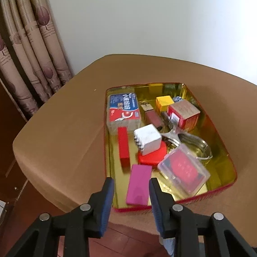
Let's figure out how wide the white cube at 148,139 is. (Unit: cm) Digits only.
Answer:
4.0
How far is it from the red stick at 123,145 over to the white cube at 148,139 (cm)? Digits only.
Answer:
4.3
